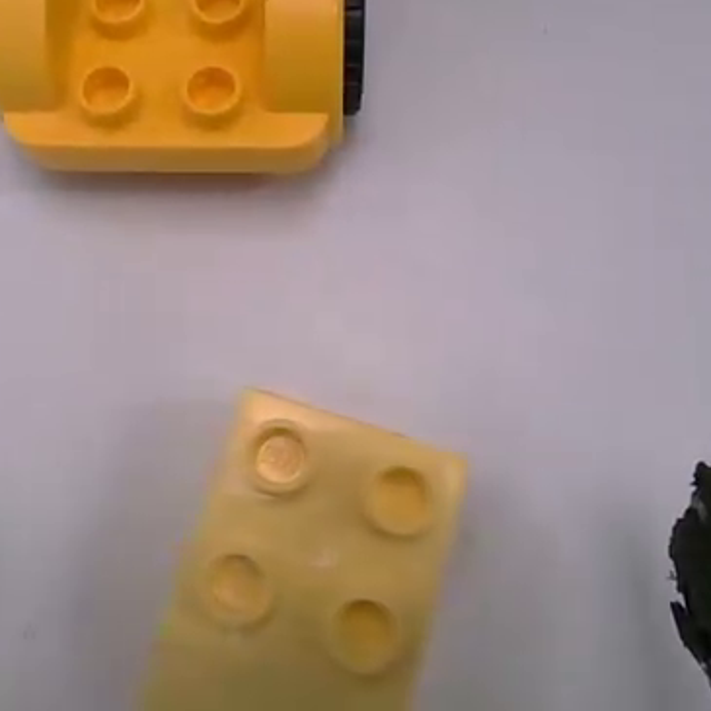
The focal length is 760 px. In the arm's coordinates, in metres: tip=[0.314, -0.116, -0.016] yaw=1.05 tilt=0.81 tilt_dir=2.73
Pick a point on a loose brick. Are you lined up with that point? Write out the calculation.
Loose brick: at (320, 571)
Where the gripper would land if lowered vertically: (303, 532)
Error right in the picture ≈ 0.002 m
Error up in the picture ≈ -0.005 m
Picture right, in the arm's axes = (cos(yaw), sin(yaw)) = (cos(1.05), sin(1.05)) = (0.498, 0.867)
Picture up, in the arm's axes = (-sin(yaw), cos(yaw)) = (-0.867, 0.498)
Move = error right × picture right + error up × picture up = 0.002 × (0.498, 0.867) + (-0.005) × (-0.867, 0.498) = (0.005, -0.001) m
Goal = tip + move = (0.314, -0.116) + (0.005, -0.001) = (0.319, -0.117) m
Length of the move = √(0.005² + (-0.001)²) = 0.005 m
Lined up (within 0.02 m)? 0.005 < 0.02, so yes
